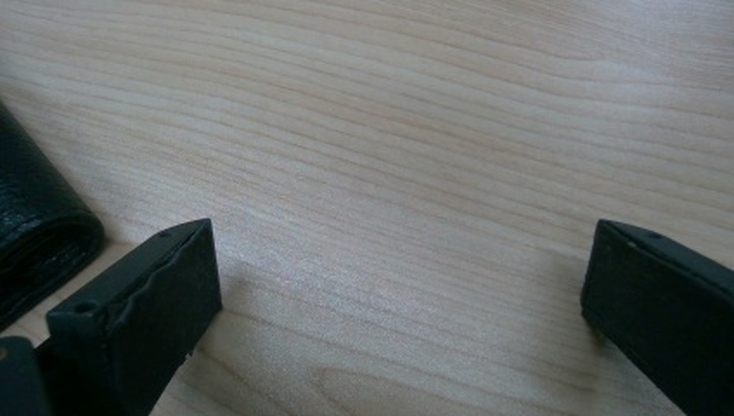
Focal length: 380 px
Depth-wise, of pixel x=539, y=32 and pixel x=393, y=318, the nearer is pixel x=393, y=318.
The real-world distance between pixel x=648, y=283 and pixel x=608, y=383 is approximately 34 mm.
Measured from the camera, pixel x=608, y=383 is 86 mm away.
